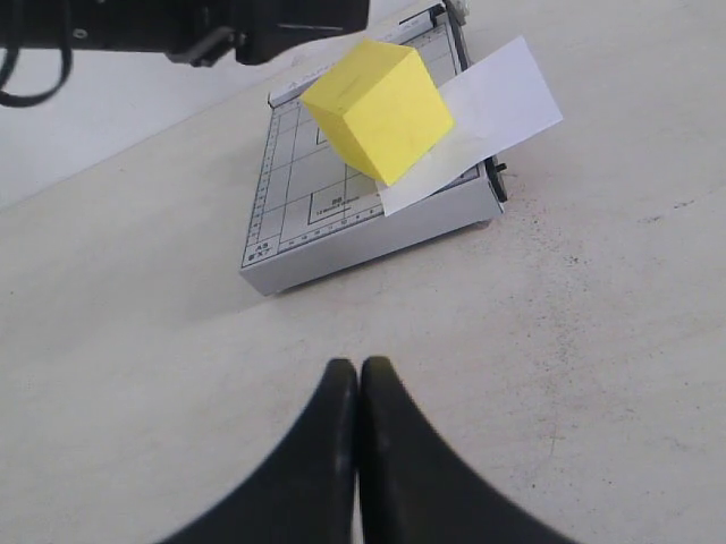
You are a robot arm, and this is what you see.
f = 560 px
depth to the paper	0.352 m.
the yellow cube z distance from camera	0.329 m.
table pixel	589,340
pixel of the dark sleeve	Not in view.
